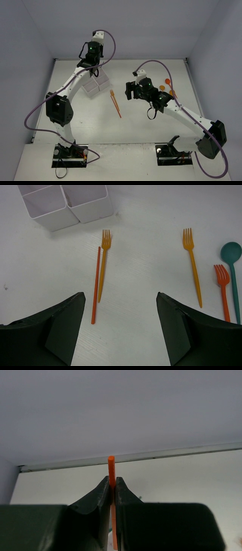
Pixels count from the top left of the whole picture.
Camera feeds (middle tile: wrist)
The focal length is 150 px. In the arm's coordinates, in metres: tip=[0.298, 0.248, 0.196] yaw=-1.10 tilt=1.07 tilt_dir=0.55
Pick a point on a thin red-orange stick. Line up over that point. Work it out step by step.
Thin red-orange stick: at (95, 287)
Going straight down, the gripper lands at: (133, 302)
Gap right in the picture ≈ -0.087 m
Gap up in the picture ≈ 0.036 m
Picture right, in the arm's axes = (cos(yaw), sin(yaw)) = (cos(-1.10), sin(-1.10)) = (0.454, -0.891)
Picture up, in the arm's axes = (-sin(yaw), cos(yaw)) = (0.891, 0.454)
Move = gap right · picture right + gap up · picture up = -0.087 · (0.454, -0.891) + 0.036 · (0.891, 0.454) = (-0.007, 0.094) m
Goal = tip + move = (0.298, 0.248) + (-0.007, 0.094) = (0.291, 0.342) m
Length of the move = √((-0.007)² + 0.094²) = 0.094 m
Already lined up (within 0.02 m)? 0.094 ≥ 0.02, so no
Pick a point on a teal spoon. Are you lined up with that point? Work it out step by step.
Teal spoon: at (231, 253)
Going straight down, the gripper lands at: (133, 302)
Gap right in the picture ≈ 0.213 m
Gap up in the picture ≈ 0.100 m
Picture right, in the arm's axes = (cos(yaw), sin(yaw)) = (cos(-1.10), sin(-1.10)) = (0.454, -0.891)
Picture up, in the arm's axes = (-sin(yaw), cos(yaw)) = (0.891, 0.454)
Move = gap right · picture right + gap up · picture up = 0.213 · (0.454, -0.891) + 0.100 · (0.891, 0.454) = (0.186, -0.144) m
Goal = tip + move = (0.298, 0.248) + (0.186, -0.144) = (0.484, 0.104) m
Length of the move = √(0.186² + (-0.144)²) = 0.235 m
Lined up (within 0.02 m)? 0.235 ≥ 0.02, so no
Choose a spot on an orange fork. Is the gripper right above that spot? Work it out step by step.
Orange fork: at (103, 266)
Going straight down, the gripper lands at: (133, 302)
Gap right in the picture ≈ -0.068 m
Gap up in the picture ≈ 0.084 m
Picture right, in the arm's axes = (cos(yaw), sin(yaw)) = (cos(-1.10), sin(-1.10)) = (0.454, -0.891)
Picture up, in the arm's axes = (-sin(yaw), cos(yaw)) = (0.891, 0.454)
Move = gap right · picture right + gap up · picture up = -0.068 · (0.454, -0.891) + 0.084 · (0.891, 0.454) = (0.044, 0.099) m
Goal = tip + move = (0.298, 0.248) + (0.044, 0.099) = (0.342, 0.347) m
Length of the move = √(0.044² + 0.099²) = 0.108 m
Lined up (within 0.02 m)? 0.108 ≥ 0.02, so no
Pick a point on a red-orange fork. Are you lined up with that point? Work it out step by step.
Red-orange fork: at (223, 291)
Going straight down, the gripper lands at: (133, 302)
Gap right in the picture ≈ 0.189 m
Gap up in the picture ≈ 0.021 m
Picture right, in the arm's axes = (cos(yaw), sin(yaw)) = (cos(-1.10), sin(-1.10)) = (0.454, -0.891)
Picture up, in the arm's axes = (-sin(yaw), cos(yaw)) = (0.891, 0.454)
Move = gap right · picture right + gap up · picture up = 0.189 · (0.454, -0.891) + 0.021 · (0.891, 0.454) = (0.105, -0.159) m
Goal = tip + move = (0.298, 0.248) + (0.105, -0.159) = (0.403, 0.089) m
Length of the move = √(0.105² + (-0.159)²) = 0.191 m
Lined up (within 0.02 m)? 0.191 ≥ 0.02, so no
